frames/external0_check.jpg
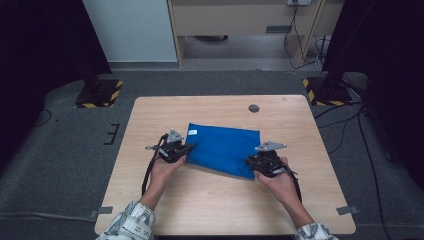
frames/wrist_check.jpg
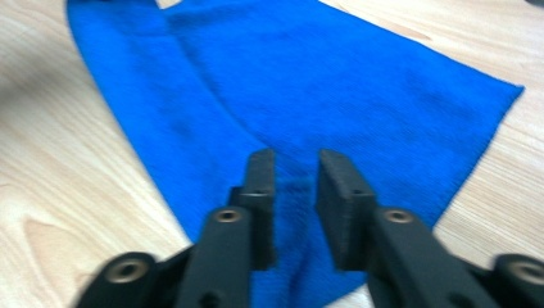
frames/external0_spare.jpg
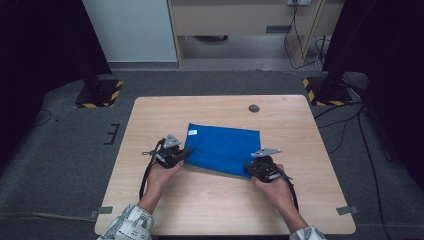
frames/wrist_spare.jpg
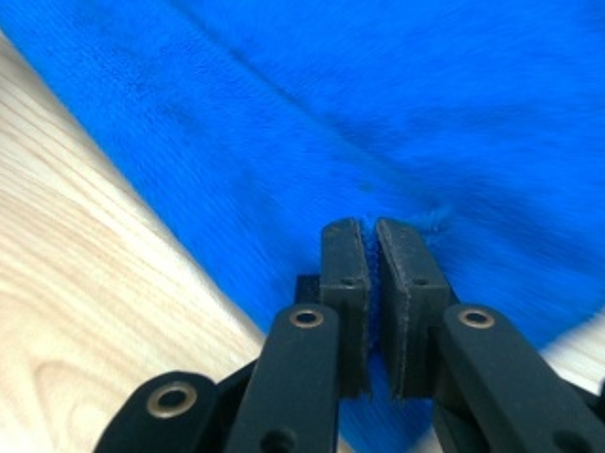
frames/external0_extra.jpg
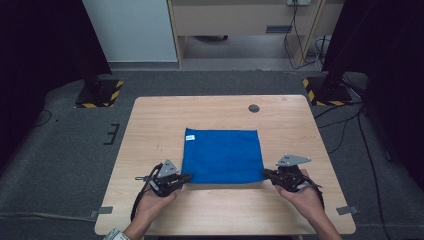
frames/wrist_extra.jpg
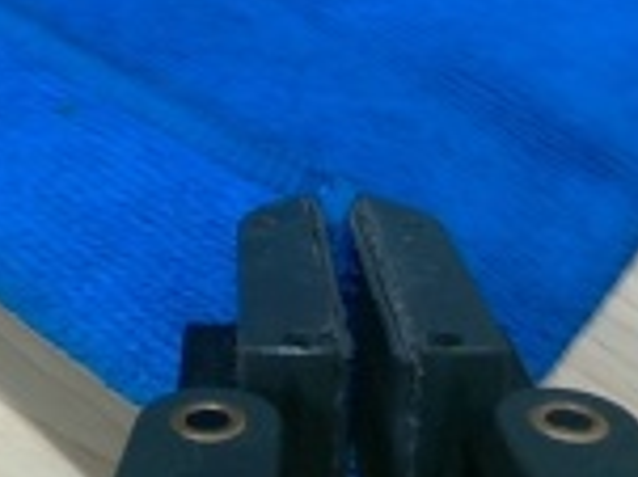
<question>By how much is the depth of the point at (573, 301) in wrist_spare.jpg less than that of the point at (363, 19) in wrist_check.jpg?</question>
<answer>0.147 metres</answer>
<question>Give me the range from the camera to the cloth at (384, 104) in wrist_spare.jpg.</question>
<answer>around 0.153 metres</answer>
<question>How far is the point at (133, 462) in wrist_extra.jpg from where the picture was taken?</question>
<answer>around 0.066 metres</answer>
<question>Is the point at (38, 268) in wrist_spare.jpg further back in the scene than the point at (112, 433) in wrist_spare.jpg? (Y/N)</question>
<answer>Y</answer>
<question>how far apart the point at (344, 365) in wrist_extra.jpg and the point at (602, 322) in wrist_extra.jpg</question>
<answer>around 0.101 metres</answer>
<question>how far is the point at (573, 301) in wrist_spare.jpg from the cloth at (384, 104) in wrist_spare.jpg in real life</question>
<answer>around 0.094 metres</answer>
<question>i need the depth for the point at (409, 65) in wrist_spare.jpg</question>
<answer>around 0.162 metres</answer>
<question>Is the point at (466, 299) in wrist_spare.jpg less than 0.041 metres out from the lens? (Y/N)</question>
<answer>N</answer>
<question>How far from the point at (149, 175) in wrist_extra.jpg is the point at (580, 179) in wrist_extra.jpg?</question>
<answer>around 0.083 metres</answer>
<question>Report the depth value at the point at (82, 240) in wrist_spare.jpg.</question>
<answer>around 0.157 metres</answer>
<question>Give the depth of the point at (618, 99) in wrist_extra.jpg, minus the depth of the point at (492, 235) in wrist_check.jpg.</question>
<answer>0.049 metres</answer>
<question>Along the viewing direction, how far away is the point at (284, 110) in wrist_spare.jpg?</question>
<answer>around 0.161 metres</answer>
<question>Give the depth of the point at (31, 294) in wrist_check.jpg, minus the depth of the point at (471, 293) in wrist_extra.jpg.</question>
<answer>0.061 metres</answer>
